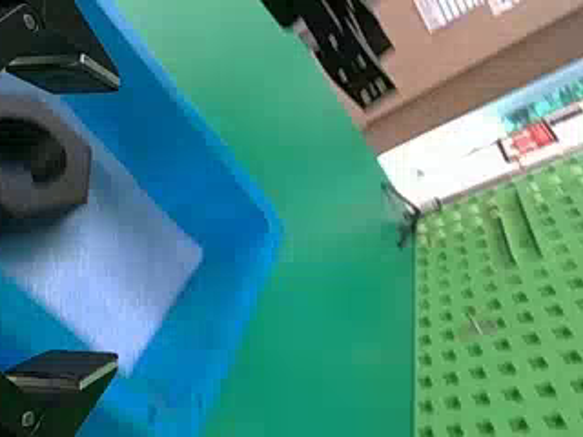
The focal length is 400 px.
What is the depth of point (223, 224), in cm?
39.6
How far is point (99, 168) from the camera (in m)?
0.36
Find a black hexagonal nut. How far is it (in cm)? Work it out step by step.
Location: (31, 146)
Endpoints: (29, 96), (33, 228)
Span in the image = √((33 − 29)² + (228 − 96)²) = 132 px
Real span ≈ 9.7 cm
Depth = focal length × real span ÷ span in the image = 400 × 9.7 ÷ 132 = 29.4 cm
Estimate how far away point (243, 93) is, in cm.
65.1
